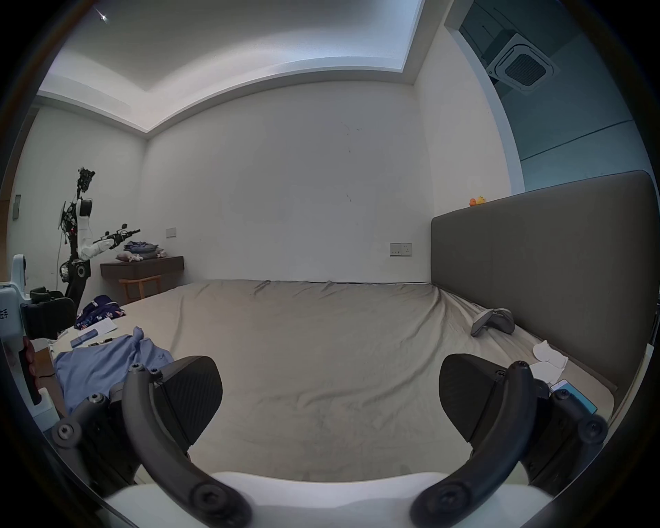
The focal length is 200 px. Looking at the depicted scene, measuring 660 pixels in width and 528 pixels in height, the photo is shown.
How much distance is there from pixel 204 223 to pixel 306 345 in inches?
61.43

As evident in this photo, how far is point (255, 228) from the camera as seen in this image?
1486 millimetres

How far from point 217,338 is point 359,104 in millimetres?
1892

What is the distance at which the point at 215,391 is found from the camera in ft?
0.23

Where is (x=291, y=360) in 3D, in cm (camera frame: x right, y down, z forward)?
(-10.4, 26.0, 48.2)

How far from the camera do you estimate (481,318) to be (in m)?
0.50

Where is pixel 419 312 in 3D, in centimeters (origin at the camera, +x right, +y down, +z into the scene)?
(39.3, 21.3, 78.3)

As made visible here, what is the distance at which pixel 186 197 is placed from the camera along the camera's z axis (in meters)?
1.50

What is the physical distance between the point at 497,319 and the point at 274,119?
2.01 m

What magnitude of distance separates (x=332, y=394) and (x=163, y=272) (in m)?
1.78

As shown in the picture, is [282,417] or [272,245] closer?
[282,417]

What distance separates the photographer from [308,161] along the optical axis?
1392mm

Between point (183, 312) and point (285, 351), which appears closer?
point (285, 351)

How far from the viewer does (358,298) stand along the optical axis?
105.6 centimetres

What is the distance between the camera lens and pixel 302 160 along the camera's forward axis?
1.40 metres

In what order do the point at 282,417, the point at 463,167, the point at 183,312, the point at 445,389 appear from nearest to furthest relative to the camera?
the point at 445,389 < the point at 282,417 < the point at 183,312 < the point at 463,167

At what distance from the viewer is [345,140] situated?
4.434 ft

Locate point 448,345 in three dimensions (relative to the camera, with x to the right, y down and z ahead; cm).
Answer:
(35.7, 24.6, 48.9)

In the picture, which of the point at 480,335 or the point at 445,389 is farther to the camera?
the point at 480,335

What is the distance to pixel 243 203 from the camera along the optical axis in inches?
57.82

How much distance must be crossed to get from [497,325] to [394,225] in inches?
40.73

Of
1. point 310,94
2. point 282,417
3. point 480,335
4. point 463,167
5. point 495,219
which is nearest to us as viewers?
point 282,417

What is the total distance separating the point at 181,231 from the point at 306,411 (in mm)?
1981
